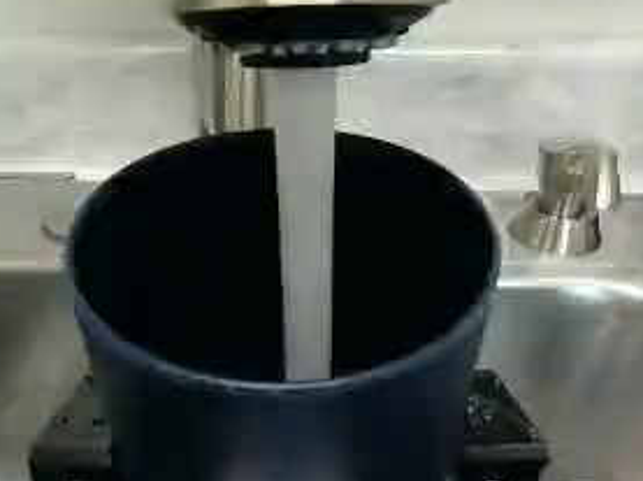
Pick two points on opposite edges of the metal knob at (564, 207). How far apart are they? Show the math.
Actual span: about 7.0 cm
Edge pixels: (546, 254), (592, 140)
Span in the image = sqrt((592 - 546)^2 + (254 - 140)^2) = 123 px
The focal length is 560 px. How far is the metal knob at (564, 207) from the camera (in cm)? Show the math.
Distance from the camera = focal length * actual span / span in the image = 560 * 7.0 / 123 = 31.9 cm
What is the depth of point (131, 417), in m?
0.087
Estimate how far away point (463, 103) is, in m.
0.390
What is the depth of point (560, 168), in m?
0.324
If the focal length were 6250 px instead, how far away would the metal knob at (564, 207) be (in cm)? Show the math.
Distance from the camera = focal length * actual span / span in the image = 6250 * 7.0 / 123 = 355.7 cm
